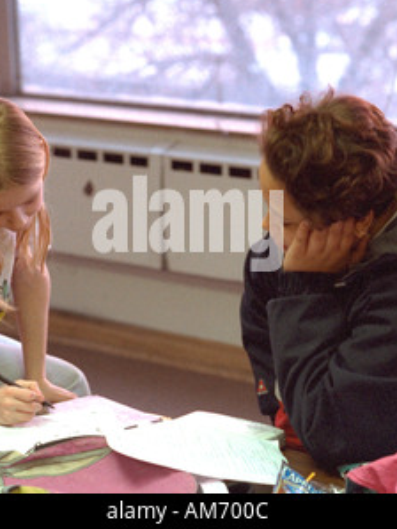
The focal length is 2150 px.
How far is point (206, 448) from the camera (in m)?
2.76
